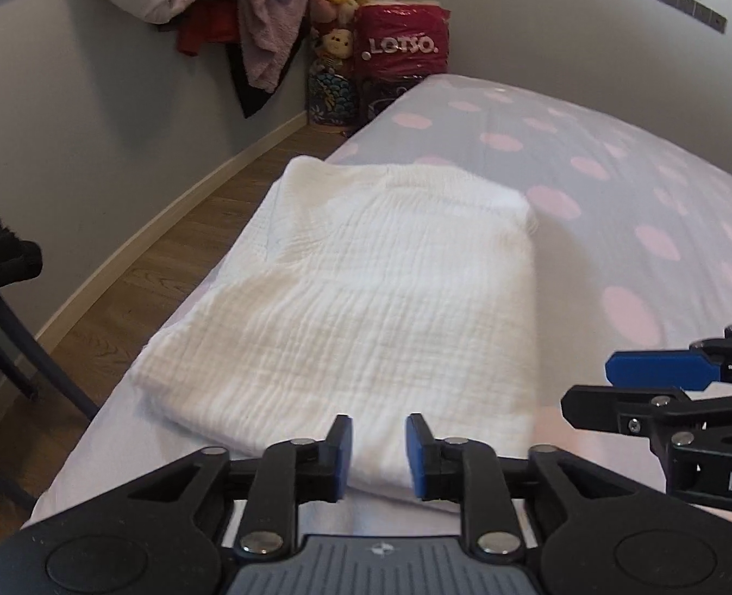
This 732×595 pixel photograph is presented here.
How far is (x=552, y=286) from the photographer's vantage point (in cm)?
35.3

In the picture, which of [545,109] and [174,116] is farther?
[174,116]

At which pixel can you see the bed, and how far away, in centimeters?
(651, 193), 54.3 centimeters

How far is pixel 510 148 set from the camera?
1.935ft

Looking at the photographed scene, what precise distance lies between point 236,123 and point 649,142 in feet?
4.589

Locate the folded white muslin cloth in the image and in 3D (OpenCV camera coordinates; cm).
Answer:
[374,313], at (0.5, 1.0, 25.5)

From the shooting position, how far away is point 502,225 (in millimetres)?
321

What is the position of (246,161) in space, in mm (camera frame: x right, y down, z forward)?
(-494, -564, 1551)

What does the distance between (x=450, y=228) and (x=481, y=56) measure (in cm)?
166.5

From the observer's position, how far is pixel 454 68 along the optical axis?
161.9 centimetres

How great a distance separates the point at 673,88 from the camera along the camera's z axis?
1.240 metres

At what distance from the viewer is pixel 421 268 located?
0.282m

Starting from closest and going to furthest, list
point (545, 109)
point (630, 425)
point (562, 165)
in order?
1. point (630, 425)
2. point (562, 165)
3. point (545, 109)

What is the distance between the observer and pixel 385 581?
0.048 metres

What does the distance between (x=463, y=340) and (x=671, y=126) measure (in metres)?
1.925

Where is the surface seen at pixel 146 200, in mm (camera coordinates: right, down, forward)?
(-688, -312, 1112)

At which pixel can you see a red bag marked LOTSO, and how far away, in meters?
[401,46], 1.419 meters

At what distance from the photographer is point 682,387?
134 millimetres

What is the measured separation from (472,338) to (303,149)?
63.73 inches

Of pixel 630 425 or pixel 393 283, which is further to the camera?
pixel 393 283
